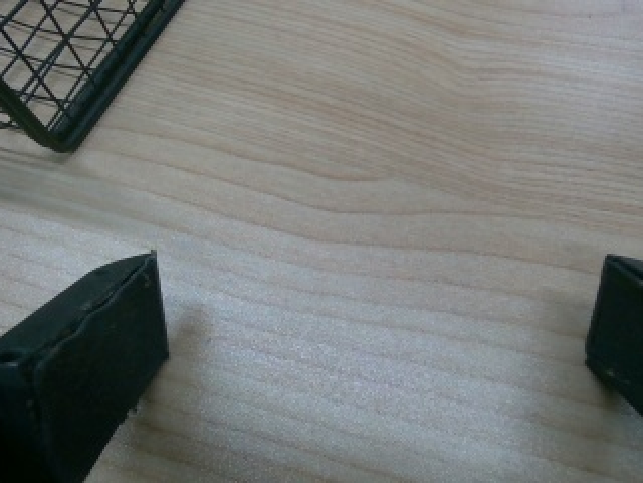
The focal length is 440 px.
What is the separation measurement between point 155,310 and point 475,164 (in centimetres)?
8.8

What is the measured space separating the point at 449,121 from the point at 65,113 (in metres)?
0.11

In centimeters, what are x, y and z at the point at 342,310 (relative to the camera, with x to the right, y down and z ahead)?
(0.5, 1.6, 10.1)

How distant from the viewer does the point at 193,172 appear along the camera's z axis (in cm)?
12.0

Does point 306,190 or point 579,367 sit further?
point 306,190

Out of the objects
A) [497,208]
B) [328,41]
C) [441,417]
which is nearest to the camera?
[441,417]

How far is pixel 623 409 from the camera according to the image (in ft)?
0.29

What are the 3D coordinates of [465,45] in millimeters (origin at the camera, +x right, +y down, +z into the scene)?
(46, -63, 137)

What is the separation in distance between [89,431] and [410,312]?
66 mm

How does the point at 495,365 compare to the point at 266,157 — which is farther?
the point at 266,157

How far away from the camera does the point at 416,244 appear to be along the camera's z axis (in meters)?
0.11

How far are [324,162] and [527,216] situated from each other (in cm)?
5.5

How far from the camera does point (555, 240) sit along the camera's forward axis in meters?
0.11

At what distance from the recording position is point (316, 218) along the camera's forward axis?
0.367 ft

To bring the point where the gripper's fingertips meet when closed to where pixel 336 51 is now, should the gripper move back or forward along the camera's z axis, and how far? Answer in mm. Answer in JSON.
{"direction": "forward", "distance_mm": 26}

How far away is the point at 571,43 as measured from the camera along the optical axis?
13.6 centimetres

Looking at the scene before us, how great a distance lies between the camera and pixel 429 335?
9.8cm

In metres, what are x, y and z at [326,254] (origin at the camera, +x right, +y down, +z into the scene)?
(0.001, 0.003, 0.107)

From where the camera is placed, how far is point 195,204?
0.377ft

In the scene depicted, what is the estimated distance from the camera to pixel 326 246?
0.11 meters

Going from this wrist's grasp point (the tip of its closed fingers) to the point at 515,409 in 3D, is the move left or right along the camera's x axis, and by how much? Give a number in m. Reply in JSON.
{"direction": "right", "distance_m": 0.028}

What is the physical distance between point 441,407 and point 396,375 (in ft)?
0.04

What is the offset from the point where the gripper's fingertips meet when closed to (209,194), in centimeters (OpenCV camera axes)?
(-4.2, -1.9, 0.4)

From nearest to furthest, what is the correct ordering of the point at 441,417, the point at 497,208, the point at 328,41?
the point at 441,417 < the point at 497,208 < the point at 328,41

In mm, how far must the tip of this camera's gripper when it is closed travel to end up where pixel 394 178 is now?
25

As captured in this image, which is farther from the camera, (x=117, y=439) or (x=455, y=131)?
(x=455, y=131)
